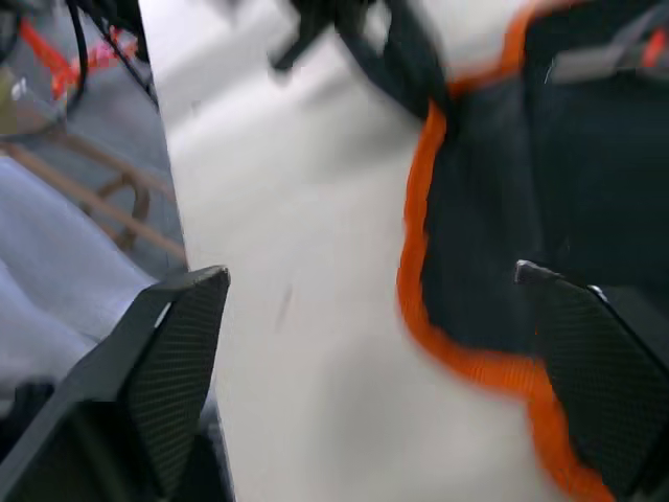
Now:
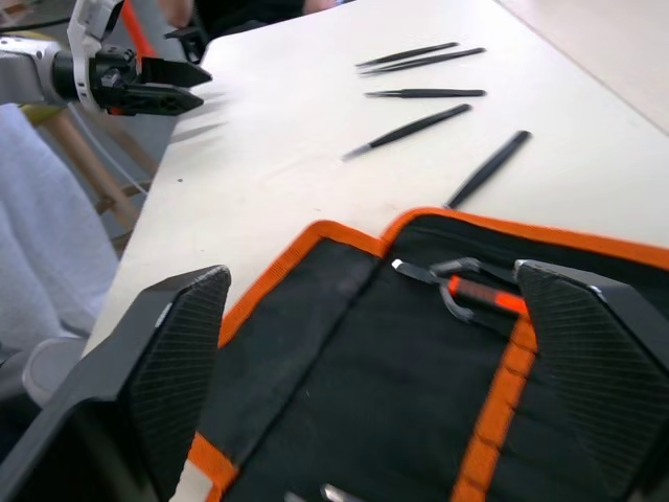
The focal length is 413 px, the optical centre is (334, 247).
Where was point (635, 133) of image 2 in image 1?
out of view
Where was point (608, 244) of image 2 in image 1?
out of view
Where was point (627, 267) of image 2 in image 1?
out of view
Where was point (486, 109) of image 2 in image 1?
out of view
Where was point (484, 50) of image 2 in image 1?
out of view
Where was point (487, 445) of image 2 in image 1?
out of view
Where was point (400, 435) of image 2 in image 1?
out of view
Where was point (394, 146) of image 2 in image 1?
out of view
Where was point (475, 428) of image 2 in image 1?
out of view
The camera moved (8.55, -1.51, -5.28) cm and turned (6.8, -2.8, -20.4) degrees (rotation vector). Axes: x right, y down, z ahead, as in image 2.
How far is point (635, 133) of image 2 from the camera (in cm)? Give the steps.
Match in image 1: out of view, so can't triangulate
Depth by eye ~ 27.2 cm
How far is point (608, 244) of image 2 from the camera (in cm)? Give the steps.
Match in image 1: out of view, so can't triangulate
Depth by eye ~ 20.3 cm
